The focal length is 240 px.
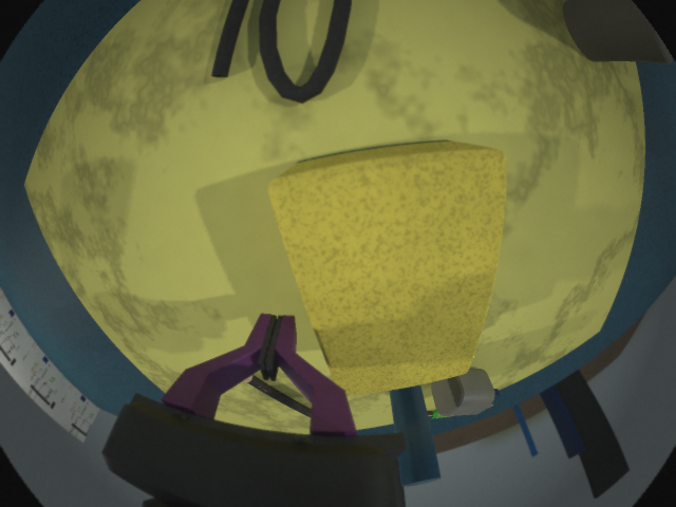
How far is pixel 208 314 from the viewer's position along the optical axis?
0.127m

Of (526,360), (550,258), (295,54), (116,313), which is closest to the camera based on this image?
(295,54)

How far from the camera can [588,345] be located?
0.173 meters

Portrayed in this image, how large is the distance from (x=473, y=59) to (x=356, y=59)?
0.049m

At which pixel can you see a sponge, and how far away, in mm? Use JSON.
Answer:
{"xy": [395, 257], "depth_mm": 63}

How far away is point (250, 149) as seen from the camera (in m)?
0.084

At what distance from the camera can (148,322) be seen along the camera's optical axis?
135mm

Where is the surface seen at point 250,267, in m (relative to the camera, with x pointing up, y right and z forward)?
(-0.007, -0.042, 0.111)

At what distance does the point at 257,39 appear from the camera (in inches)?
2.46

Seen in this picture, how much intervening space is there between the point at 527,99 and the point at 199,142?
14.5 cm

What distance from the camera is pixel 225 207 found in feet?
0.315

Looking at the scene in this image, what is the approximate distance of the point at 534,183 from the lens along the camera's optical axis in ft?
0.286

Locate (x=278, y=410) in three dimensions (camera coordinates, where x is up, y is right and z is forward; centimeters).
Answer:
(-14.5, -5.5, 18.6)

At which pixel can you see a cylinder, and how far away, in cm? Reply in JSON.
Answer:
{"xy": [416, 436], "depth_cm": 9.4}

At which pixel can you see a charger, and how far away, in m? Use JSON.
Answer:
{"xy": [464, 393], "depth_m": 0.123}

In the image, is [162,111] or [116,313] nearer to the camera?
[162,111]

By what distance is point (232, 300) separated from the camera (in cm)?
12.1

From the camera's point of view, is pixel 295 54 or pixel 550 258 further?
pixel 550 258

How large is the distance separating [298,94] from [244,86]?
24mm

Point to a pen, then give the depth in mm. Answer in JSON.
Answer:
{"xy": [278, 395], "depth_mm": 160}

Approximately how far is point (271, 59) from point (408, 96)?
0.168ft
